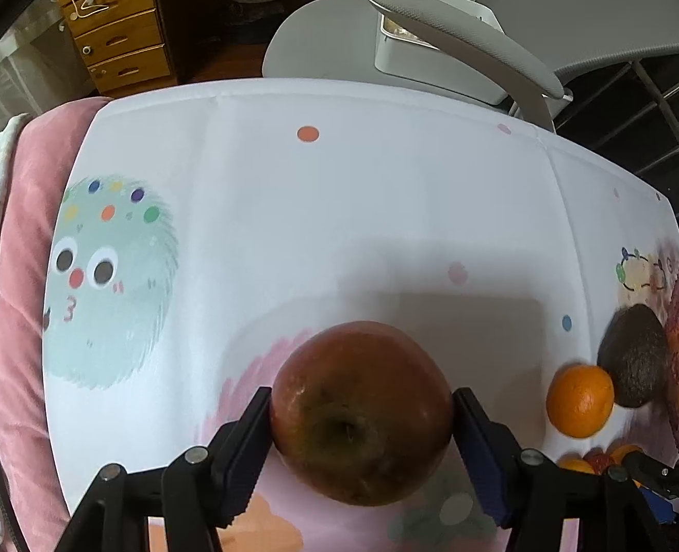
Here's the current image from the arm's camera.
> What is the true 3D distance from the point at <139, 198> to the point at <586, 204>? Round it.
32 cm.
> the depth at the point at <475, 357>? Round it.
15 cm.
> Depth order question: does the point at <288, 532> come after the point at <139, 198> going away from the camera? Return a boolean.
False
